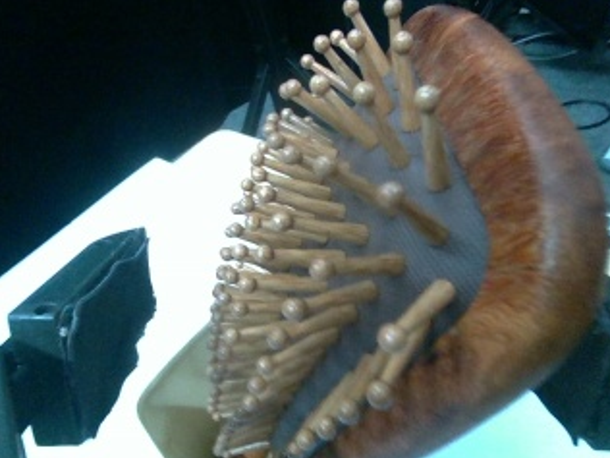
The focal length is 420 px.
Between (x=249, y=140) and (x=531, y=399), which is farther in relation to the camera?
(x=249, y=140)

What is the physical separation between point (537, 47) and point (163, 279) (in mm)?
1717

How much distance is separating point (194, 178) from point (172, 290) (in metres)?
0.144

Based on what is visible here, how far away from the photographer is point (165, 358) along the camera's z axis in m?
0.294

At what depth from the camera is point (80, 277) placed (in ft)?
0.228

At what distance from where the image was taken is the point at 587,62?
146.3 cm

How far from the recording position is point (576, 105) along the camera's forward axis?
4.378 ft

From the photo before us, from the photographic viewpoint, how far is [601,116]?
1.278 meters

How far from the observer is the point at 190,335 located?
30.3cm

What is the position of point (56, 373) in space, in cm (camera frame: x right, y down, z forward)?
(-3.8, 2.2, 6.2)

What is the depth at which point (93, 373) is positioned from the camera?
0.222ft

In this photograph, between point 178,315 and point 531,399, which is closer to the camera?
point 531,399

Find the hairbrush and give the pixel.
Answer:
(365,250)

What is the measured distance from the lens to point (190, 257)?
357 millimetres

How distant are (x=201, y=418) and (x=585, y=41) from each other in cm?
161.6

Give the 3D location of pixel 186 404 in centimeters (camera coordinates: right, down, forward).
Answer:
(-4.8, 7.1, 16.6)

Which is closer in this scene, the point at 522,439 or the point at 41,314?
the point at 41,314

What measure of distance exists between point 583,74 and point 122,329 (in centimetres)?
172.3
